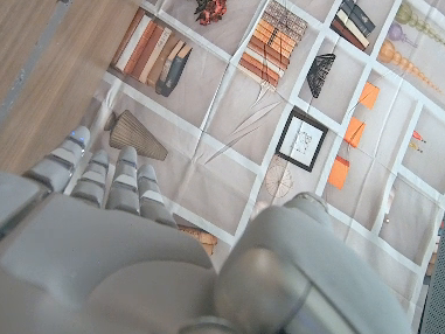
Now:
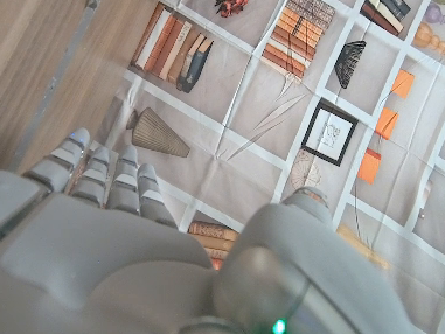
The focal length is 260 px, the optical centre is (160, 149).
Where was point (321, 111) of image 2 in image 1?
[294, 119]
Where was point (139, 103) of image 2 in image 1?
[118, 105]
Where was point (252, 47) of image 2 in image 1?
[230, 55]
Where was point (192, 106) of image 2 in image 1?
[170, 110]
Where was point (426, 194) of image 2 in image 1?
[391, 200]
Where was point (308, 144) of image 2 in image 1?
[282, 150]
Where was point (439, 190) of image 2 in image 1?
[402, 197]
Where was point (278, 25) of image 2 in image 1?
[254, 35]
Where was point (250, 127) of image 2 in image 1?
[227, 132]
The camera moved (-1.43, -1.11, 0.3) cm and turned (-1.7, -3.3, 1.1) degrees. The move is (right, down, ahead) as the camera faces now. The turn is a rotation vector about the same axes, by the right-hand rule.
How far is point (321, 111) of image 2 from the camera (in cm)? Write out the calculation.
Match in image 1: (294, 119)
Lens distortion: small
Without the rotation = (294, 119) rotated by (1.7, 3.3, -1.1) degrees = (313, 107)
Shift in x = 313 - 321 = -8 px, too small to triangulate
Depth ~ 55.6 cm
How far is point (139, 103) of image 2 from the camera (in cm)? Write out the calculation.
Match in image 1: (118, 105)
Lens distortion: small
Without the rotation = (118, 105) rotated by (1.7, 3.3, -1.1) degrees = (132, 98)
Shift in x = 132 - 139 = -7 px, too small to triangulate
Depth ~ 52.0 cm
